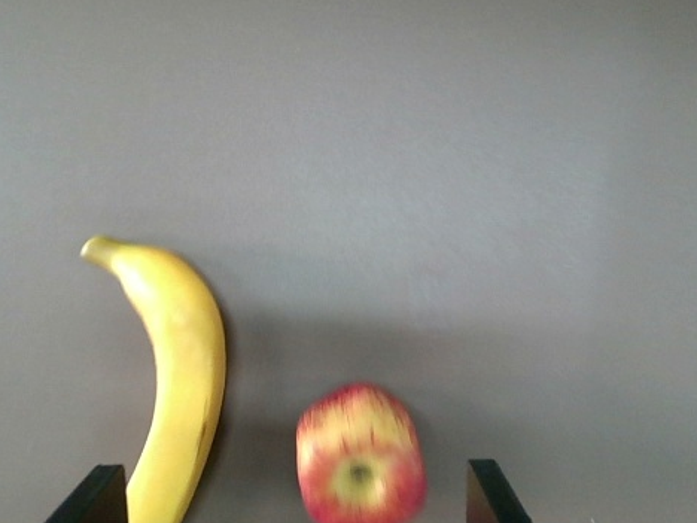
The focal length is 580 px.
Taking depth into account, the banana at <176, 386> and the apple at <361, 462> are 10 centimeters apart.
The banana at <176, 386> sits 30 centimeters from the camera.
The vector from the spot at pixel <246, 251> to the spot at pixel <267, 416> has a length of 10 centimeters.
